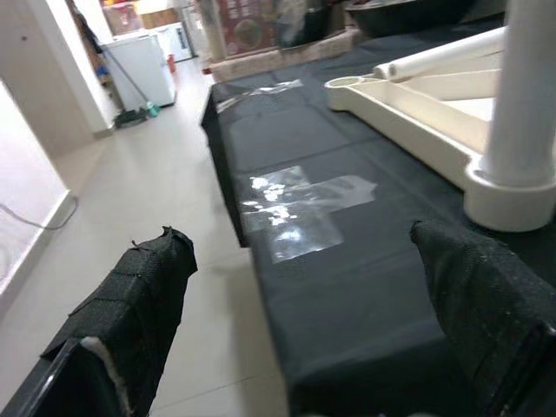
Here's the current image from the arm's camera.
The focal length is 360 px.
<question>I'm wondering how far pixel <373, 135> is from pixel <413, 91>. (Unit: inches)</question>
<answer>3.2 in</answer>
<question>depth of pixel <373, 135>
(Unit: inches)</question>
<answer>17.7 in</answer>
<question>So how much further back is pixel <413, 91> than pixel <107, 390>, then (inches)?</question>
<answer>15.4 in</answer>
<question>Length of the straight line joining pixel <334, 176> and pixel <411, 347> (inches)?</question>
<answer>8.3 in</answer>
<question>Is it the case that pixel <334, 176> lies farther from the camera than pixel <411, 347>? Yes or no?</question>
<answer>yes</answer>
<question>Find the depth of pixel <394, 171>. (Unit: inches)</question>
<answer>14.4 in</answer>
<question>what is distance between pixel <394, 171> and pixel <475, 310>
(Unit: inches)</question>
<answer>12.0 in</answer>
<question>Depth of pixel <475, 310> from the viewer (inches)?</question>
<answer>3.0 in</answer>
